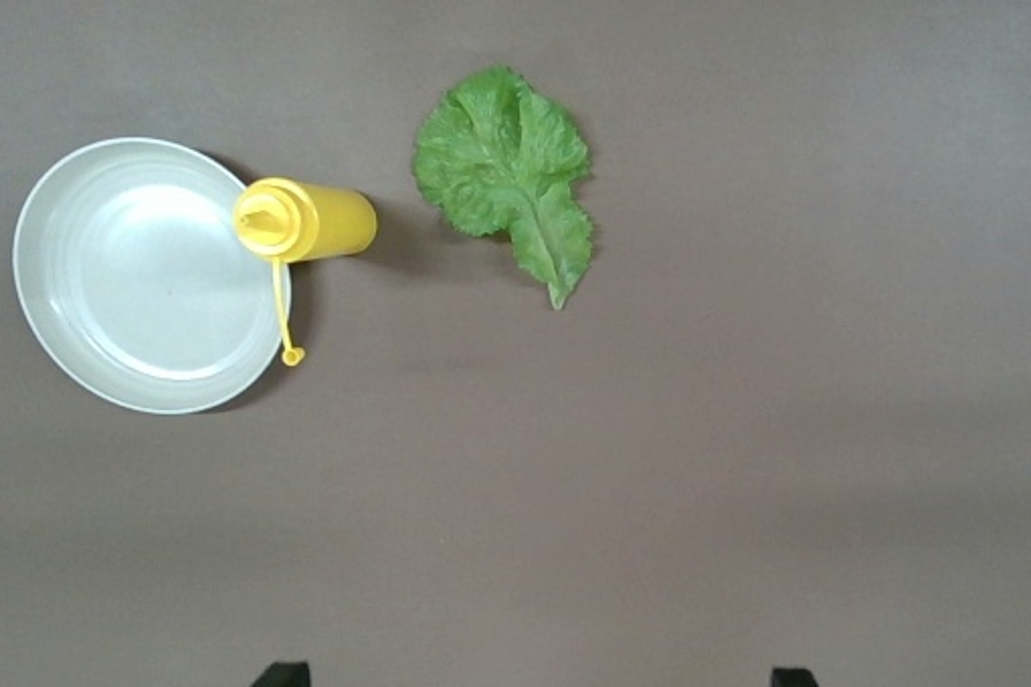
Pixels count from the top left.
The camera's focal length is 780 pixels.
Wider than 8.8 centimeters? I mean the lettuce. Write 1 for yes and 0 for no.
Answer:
1
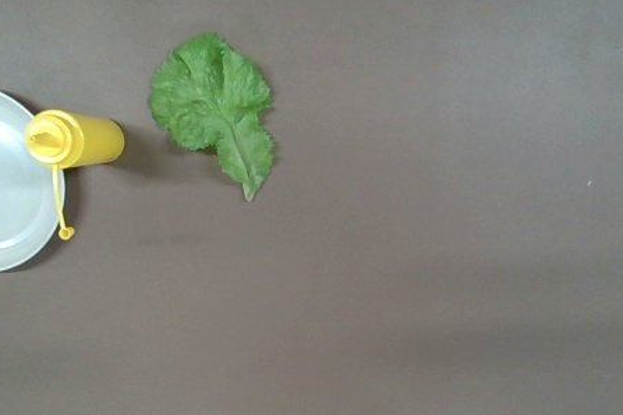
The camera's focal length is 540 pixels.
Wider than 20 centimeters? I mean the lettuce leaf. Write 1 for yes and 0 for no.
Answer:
0
